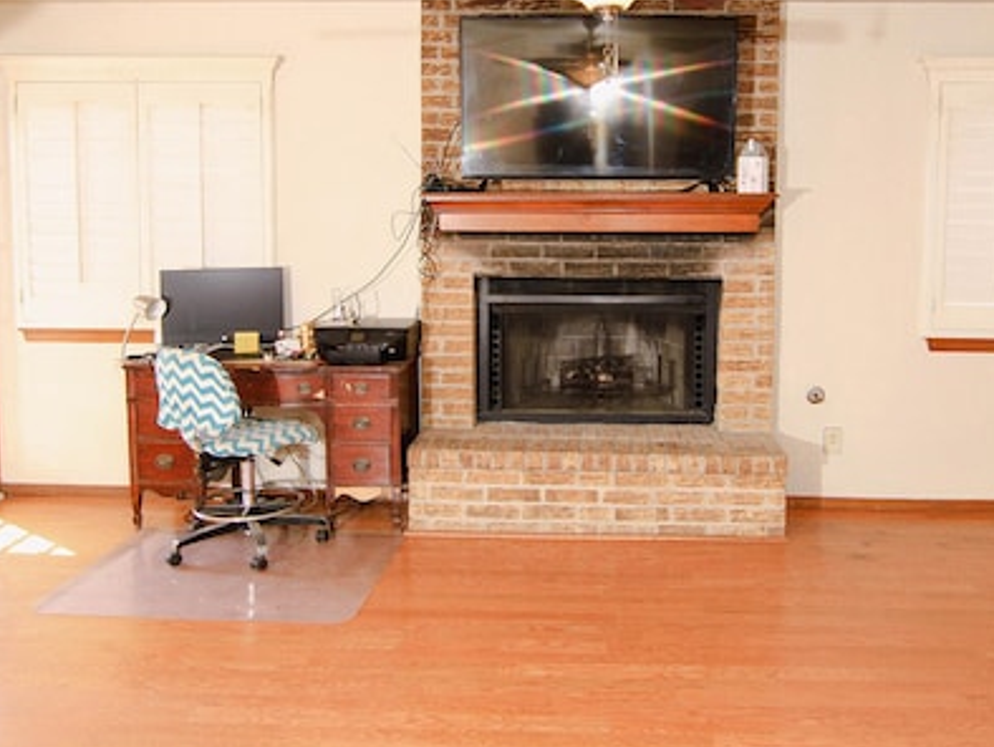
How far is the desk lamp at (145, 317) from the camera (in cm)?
389.1
